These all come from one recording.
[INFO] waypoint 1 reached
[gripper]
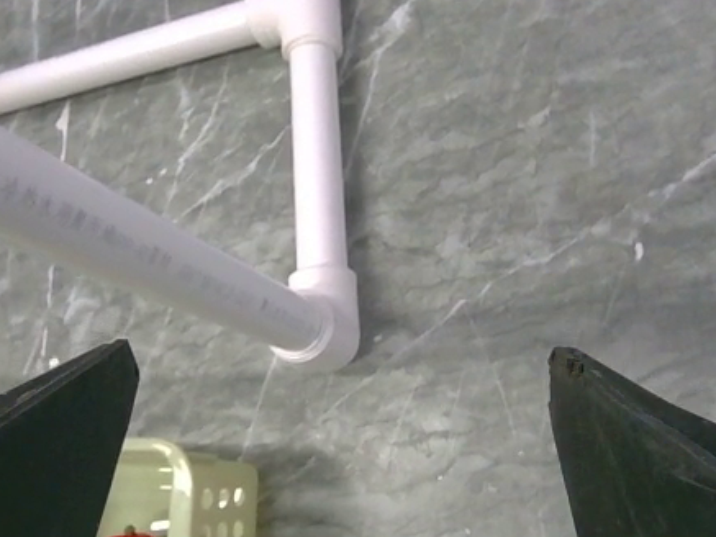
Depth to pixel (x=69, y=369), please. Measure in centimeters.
12.7 cm
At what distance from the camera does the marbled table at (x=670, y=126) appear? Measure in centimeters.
33.3 cm
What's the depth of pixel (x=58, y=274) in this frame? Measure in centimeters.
43.8 cm
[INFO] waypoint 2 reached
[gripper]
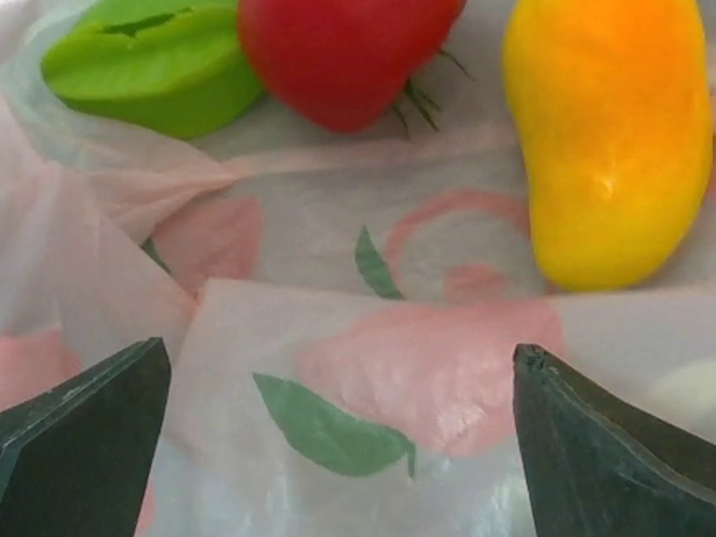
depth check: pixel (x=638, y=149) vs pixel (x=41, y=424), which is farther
pixel (x=638, y=149)
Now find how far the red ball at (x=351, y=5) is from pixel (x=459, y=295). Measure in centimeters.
10.6 cm
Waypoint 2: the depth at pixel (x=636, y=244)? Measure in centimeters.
21.6 cm
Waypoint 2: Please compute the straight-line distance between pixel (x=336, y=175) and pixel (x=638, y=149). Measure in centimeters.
11.6 cm
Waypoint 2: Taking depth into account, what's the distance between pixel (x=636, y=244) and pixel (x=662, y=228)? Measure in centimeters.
0.9 cm
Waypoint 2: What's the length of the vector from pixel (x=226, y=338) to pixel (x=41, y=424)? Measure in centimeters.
11.1 cm
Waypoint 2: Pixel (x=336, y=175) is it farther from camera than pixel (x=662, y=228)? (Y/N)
Y
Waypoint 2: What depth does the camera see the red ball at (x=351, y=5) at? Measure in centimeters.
23.6 cm
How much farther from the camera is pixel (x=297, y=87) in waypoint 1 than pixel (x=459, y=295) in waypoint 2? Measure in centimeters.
12.6 cm
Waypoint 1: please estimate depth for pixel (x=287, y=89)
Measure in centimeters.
41.5 cm
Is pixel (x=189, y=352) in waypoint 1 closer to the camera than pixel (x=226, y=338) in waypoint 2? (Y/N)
N
